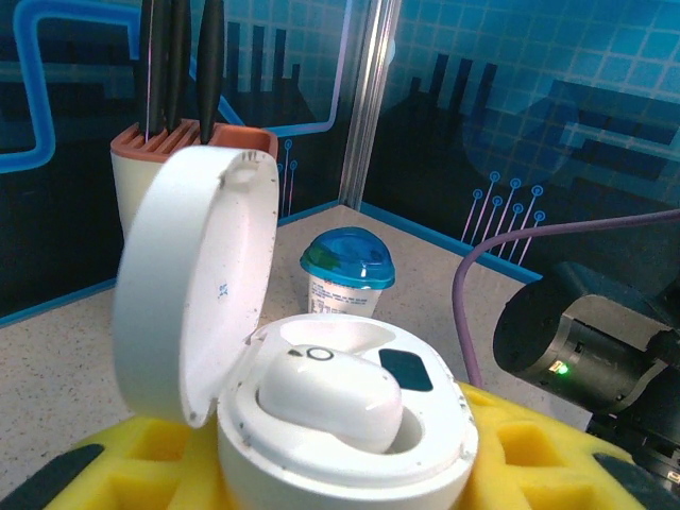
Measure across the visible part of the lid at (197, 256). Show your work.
Physical size ≈ 3.8 cm
Edge pixels: (165, 417), (219, 147)
Apparent size = √((219 - 165)² + (417 - 147)²) = 275 px
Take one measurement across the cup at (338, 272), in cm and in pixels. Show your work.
Physical size ≈ 8.8 cm
Edge pixels: (307, 272), (394, 272)
Apparent size = 394 - 307 = 87 px
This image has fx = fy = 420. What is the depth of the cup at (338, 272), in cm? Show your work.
Distance = focal length · physical size / apparent size = 420 · 8.8 / 87 = 42.5 cm
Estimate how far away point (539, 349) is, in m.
0.211
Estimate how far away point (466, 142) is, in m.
0.725
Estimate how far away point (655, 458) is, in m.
0.214
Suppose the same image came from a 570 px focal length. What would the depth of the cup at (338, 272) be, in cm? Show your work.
Distance = focal length · physical size / apparent size = 570 · 8.8 / 87 = 57.7 cm
